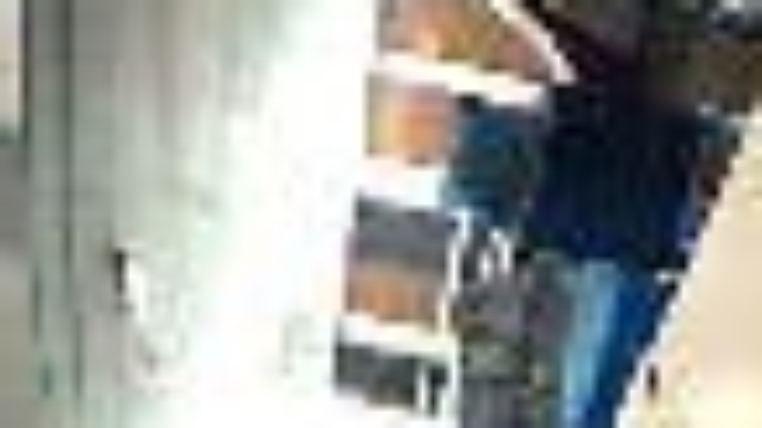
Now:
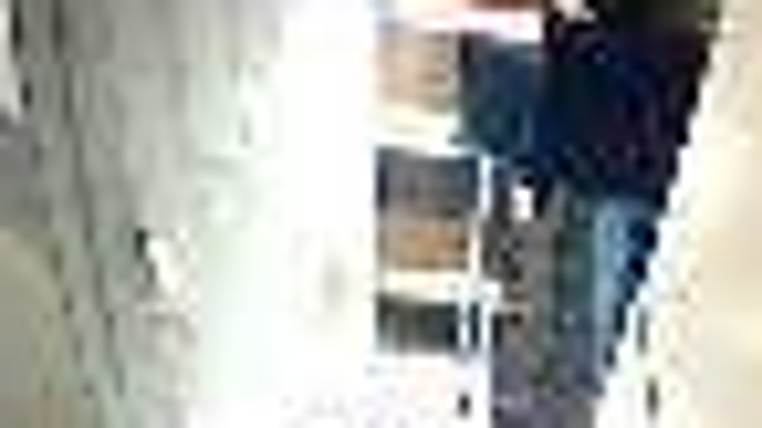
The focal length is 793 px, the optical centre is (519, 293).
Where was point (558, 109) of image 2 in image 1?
[551, 175]
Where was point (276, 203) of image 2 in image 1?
[249, 240]
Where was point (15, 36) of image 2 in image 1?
[19, 42]
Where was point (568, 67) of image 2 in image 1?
[565, 135]
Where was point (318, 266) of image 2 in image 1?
[283, 308]
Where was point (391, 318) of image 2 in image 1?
[351, 367]
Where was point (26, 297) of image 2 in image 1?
out of view
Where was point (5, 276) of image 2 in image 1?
out of view
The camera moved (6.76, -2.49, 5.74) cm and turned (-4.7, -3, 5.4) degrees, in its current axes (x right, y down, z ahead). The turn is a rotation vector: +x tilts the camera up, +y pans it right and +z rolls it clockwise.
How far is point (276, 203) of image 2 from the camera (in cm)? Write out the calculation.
Same point in image 1: (249, 240)
Lens distortion: too large to triangulate
Depth: about 599.2 cm
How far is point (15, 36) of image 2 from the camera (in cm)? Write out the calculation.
Same point in image 1: (19, 42)
Lens distortion: too large to triangulate
Depth: about 327.1 cm
